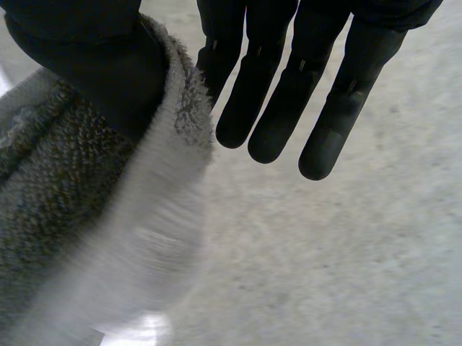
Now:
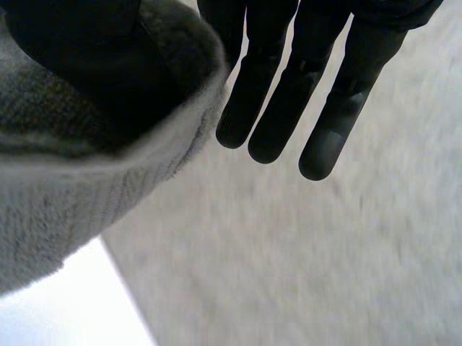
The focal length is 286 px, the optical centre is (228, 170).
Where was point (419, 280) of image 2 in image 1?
[395, 173]
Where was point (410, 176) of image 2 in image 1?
[406, 58]
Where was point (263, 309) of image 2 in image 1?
[227, 200]
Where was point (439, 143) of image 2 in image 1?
[446, 21]
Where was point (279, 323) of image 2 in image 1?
[243, 215]
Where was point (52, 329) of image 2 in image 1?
out of view
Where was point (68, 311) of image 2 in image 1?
out of view
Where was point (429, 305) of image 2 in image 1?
[400, 198]
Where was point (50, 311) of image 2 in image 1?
out of view
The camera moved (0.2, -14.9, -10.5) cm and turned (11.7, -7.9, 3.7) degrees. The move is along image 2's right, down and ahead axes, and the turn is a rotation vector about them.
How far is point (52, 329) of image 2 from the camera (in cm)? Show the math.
In image 1: out of view, so can't triangulate
Depth by eye ≈ 45.7 cm
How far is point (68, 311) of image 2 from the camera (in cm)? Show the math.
In image 1: out of view, so can't triangulate
Depth by eye ≈ 50.6 cm
